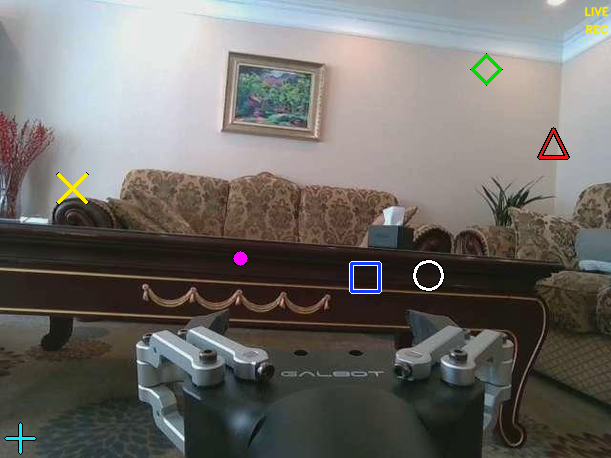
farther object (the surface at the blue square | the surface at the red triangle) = surface at the red triangle
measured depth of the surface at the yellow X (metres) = 2.91
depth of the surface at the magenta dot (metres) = 0.91
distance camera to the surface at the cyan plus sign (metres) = 0.90
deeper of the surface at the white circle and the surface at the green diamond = surface at the green diamond
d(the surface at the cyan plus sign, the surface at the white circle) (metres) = 1.08
